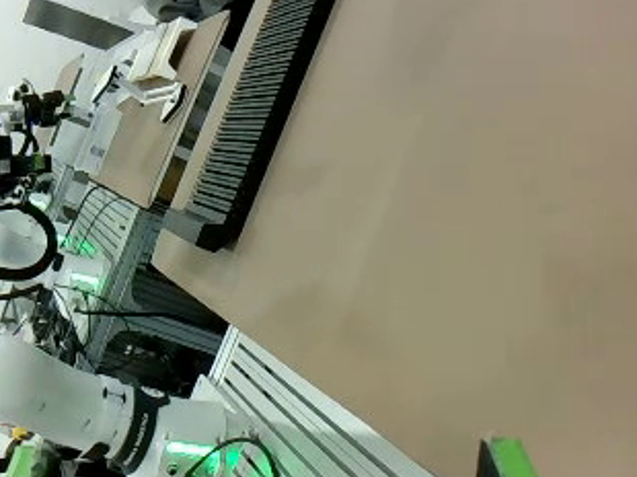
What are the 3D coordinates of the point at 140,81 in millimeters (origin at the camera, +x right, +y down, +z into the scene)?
(-610, -548, 2477)

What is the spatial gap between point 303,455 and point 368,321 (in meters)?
0.35

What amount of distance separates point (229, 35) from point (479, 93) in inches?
61.11

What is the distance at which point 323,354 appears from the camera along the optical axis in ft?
2.10

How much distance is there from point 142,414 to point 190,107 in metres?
1.15

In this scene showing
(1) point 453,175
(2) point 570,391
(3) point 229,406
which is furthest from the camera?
(3) point 229,406

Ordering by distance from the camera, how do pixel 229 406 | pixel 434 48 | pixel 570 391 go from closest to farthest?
1. pixel 570 391
2. pixel 434 48
3. pixel 229 406

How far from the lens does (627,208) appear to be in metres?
0.41

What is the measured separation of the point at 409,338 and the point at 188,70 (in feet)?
5.57

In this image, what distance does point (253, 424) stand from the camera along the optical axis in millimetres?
1009

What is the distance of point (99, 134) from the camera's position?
3.02m

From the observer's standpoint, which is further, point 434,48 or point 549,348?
point 434,48

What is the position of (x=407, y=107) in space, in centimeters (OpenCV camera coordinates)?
(8.3, -11.9, 66.7)

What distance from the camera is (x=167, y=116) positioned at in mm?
2075

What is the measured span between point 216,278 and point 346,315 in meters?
0.31

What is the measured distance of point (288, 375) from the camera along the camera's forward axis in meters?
0.98

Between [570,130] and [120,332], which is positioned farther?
[120,332]

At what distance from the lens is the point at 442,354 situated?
0.51m

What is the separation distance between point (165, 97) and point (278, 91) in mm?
1335

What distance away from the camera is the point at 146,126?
2294mm

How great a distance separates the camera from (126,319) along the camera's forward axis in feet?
6.72

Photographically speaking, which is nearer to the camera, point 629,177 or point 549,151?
point 629,177

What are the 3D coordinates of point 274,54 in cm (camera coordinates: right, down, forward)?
(-5.6, -24.4, 96.2)
